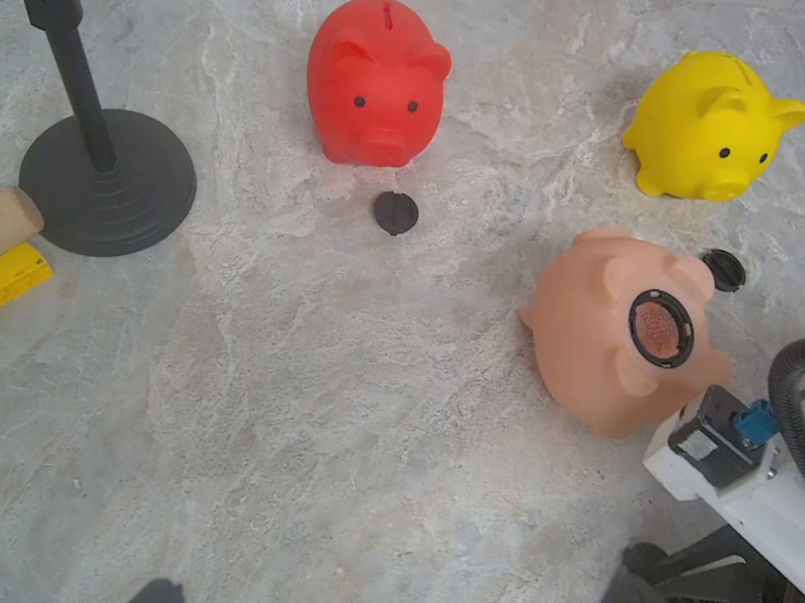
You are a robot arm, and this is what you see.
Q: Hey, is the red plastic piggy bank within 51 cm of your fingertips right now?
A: yes
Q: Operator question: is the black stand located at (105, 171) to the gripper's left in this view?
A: yes
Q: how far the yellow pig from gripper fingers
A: The yellow pig is located 44.1 cm from the end effector's fingertips.
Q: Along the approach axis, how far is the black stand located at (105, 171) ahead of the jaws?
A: The fingertips would draw even with the black stand located at (105, 171) after a forward move of 30.0 cm.
